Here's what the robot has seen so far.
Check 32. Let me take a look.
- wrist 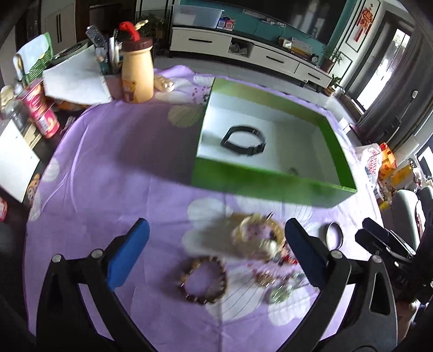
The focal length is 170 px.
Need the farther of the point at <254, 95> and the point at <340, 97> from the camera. the point at <340, 97>
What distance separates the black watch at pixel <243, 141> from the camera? 0.308 meters
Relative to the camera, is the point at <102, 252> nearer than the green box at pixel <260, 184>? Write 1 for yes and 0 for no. 1
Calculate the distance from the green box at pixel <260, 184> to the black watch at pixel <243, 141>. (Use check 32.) 0.122 meters
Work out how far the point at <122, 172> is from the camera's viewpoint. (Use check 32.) 0.222 meters
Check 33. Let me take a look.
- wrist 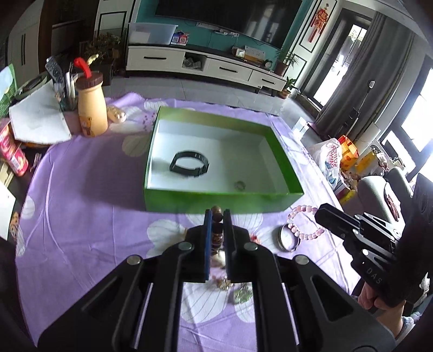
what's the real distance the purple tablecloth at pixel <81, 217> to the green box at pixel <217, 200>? 0.227 meters
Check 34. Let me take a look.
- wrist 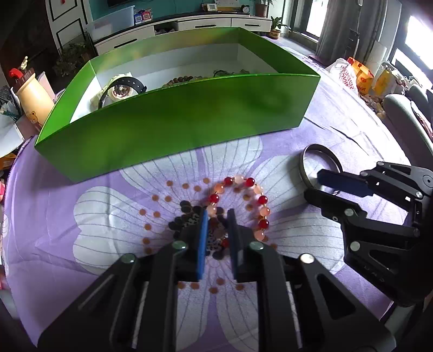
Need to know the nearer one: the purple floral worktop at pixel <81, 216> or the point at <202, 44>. the purple floral worktop at pixel <81, 216>
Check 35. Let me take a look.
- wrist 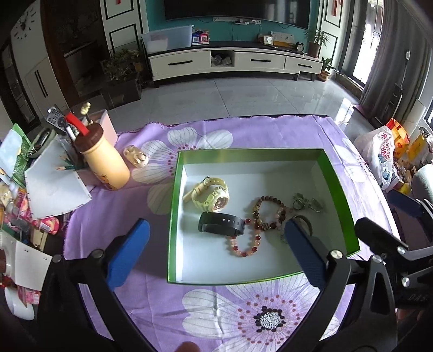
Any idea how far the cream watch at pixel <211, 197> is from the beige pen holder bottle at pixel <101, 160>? 0.210 meters
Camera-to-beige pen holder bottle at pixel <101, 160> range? 0.250 meters
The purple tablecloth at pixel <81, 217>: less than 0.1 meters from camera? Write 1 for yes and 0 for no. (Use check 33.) 0
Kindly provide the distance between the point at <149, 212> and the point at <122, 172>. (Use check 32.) 0.077 meters
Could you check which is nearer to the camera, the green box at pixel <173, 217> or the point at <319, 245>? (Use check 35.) the point at <319, 245>
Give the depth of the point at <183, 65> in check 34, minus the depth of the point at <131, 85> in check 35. -0.997 meters
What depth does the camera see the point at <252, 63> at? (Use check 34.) 0.225 meters
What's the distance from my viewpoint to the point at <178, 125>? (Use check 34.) 0.129 meters
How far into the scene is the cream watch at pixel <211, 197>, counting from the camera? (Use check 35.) 0.258 meters
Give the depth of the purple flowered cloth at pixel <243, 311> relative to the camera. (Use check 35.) 0.184 meters
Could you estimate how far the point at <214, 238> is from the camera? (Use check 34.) 0.121 meters
